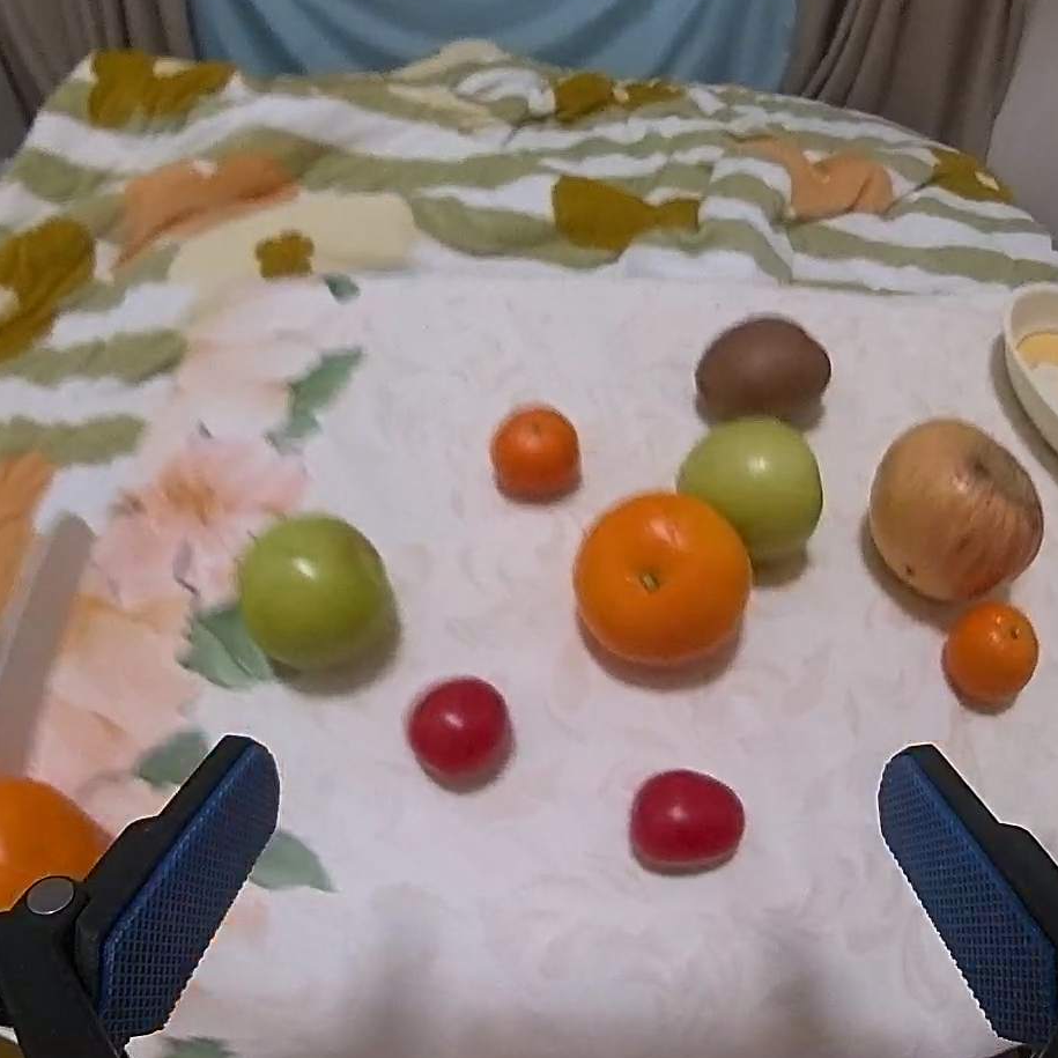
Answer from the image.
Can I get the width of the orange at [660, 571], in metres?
0.06 m
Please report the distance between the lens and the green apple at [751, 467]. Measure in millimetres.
241 mm
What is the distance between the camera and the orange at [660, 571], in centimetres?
22 cm
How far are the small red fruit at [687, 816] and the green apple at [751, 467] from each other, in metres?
0.12 m
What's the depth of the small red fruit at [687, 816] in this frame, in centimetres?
19 cm
